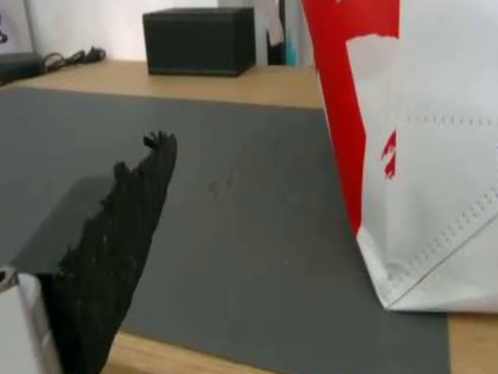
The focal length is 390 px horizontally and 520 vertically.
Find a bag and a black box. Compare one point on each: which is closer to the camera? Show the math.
Bag: at (491, 3), depth: about 21.5 cm
Black box: at (189, 41), depth: about 78.8 cm
Comparison: 21.5 < 78.8
Closer to the camera: bag
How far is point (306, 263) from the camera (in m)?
0.32
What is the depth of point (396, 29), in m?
0.23
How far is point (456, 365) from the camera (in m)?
0.23
